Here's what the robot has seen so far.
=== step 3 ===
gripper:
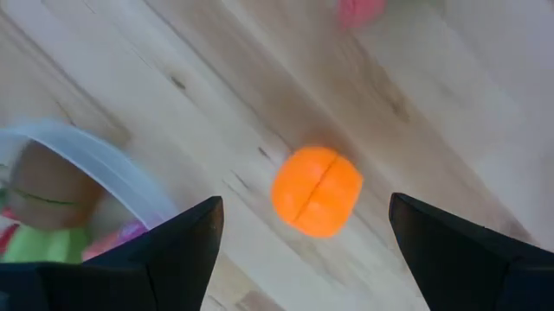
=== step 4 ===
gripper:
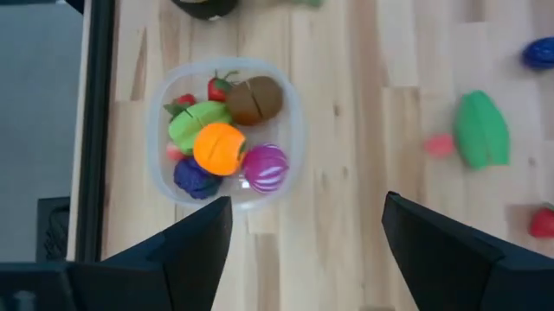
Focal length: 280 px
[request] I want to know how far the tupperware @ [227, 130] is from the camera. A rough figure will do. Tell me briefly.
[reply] Around 28 centimeters.
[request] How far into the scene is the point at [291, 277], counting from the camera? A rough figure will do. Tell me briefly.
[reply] 33 centimeters.
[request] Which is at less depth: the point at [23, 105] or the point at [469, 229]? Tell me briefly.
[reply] It's the point at [469, 229].
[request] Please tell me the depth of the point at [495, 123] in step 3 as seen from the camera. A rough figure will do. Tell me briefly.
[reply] I'd say 17 centimeters.
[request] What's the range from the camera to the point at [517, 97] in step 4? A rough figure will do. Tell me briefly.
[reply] It's about 33 centimeters away.
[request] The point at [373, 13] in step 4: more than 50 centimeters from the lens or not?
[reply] no
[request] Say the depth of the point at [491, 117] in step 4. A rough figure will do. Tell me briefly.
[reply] Around 29 centimeters.
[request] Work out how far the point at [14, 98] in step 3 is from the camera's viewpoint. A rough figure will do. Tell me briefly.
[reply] The depth is 21 centimeters.
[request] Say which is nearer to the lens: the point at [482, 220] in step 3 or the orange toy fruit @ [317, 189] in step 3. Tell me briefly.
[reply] The nearer one is the orange toy fruit @ [317, 189] in step 3.
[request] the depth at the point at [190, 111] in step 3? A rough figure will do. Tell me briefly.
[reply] Looks like 20 centimeters.
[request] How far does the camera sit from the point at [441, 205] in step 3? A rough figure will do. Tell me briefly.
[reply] The camera is 19 centimeters from the point at [441, 205] in step 3.
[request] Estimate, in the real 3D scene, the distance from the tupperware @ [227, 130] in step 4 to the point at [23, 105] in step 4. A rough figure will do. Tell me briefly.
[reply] Roughly 159 centimeters.
